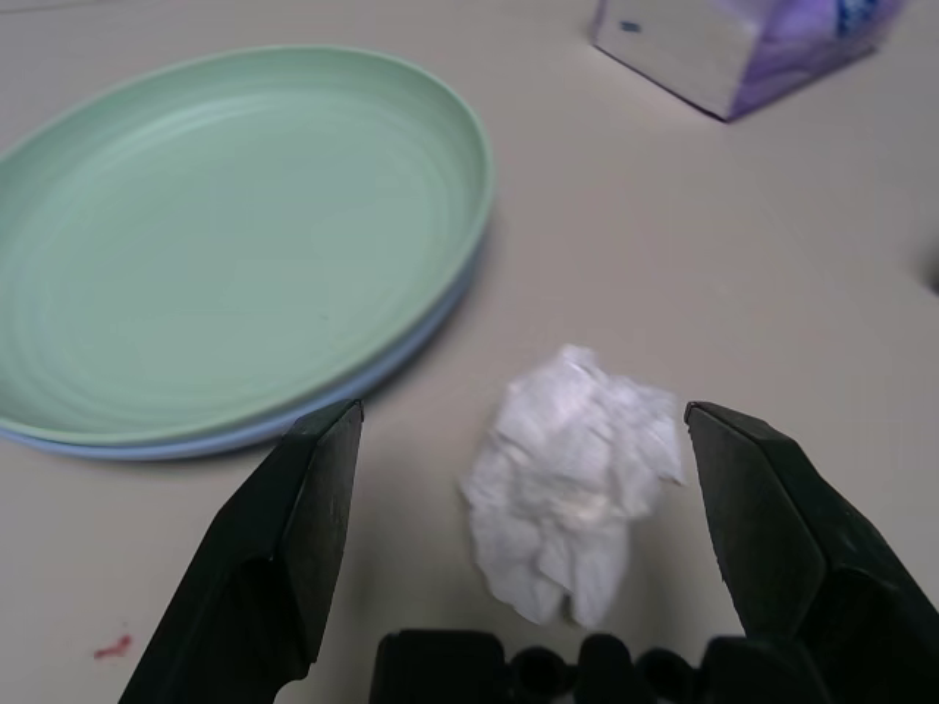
Can u tell how long the crumpled tissue is
Round it.
Answer:
7 cm
Across, is the crumpled tissue bigger than 2 cm?
Answer:
yes
Give me the depth of the stacked plates. Round it.
Answer:
21 cm
